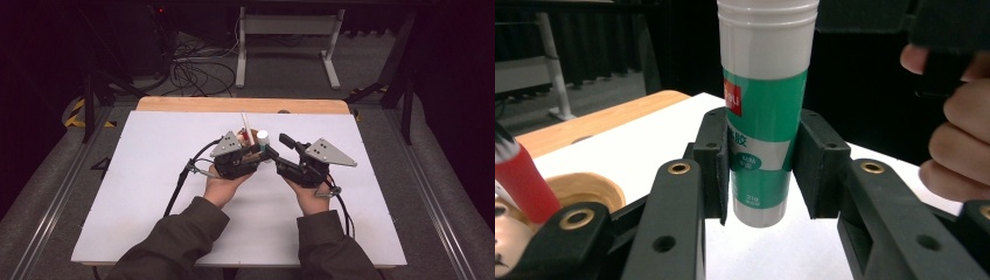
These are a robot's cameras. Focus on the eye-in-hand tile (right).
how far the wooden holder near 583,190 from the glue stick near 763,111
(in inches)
6.3
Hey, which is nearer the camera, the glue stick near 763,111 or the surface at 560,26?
glue stick near 763,111
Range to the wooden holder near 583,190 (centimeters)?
17.1
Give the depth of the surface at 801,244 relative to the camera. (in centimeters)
23.7
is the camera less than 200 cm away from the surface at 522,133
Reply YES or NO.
YES
